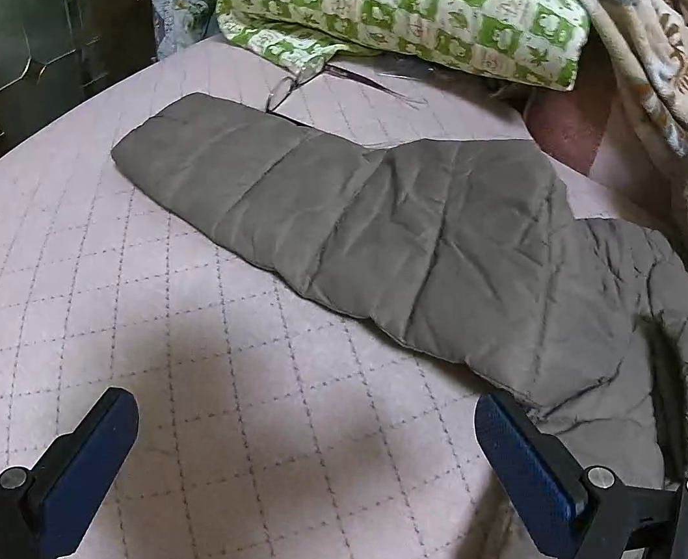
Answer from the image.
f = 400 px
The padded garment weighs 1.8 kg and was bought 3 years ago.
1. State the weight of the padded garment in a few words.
1.8 kg
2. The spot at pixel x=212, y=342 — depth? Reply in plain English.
Approximately 8.5 inches.
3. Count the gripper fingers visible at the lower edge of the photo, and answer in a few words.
two gripper fingers
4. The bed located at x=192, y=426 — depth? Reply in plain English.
The bed located at x=192, y=426 sits about 7.2 inches away.
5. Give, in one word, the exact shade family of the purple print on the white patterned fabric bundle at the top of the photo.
Green
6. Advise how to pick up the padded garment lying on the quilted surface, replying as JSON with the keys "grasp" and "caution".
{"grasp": "pinch a fold of the padded sleeve and lift slowly", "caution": "avoid also gripping the quilted cover underneath"}
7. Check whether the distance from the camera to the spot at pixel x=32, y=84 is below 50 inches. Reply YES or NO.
YES
